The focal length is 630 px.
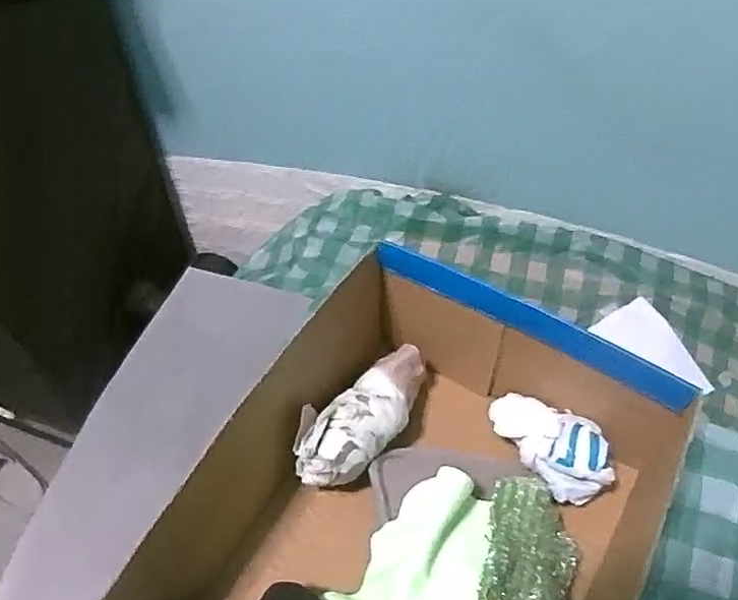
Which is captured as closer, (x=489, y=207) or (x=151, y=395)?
(x=151, y=395)

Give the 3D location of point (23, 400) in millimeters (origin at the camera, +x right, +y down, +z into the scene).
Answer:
(-642, 153, 1025)

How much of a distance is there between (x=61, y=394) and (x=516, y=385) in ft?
2.737

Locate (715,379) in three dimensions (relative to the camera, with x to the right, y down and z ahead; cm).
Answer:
(53.1, 9.7, 85.1)

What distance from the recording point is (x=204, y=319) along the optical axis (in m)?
0.510

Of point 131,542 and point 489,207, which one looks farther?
point 489,207

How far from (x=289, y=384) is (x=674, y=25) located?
670mm

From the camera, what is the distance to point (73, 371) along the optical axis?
996 millimetres

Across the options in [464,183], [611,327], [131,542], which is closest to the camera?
[131,542]

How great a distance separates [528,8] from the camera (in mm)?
737

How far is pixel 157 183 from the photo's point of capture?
3.739 ft

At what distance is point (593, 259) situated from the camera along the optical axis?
965 millimetres

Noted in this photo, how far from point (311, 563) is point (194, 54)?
2.797 ft

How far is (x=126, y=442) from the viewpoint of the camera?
435mm

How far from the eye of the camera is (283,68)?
93.0cm

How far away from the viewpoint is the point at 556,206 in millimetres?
975

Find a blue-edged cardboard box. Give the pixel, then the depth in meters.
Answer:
(649, 528), 0.294 meters

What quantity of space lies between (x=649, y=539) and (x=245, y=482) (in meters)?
0.234
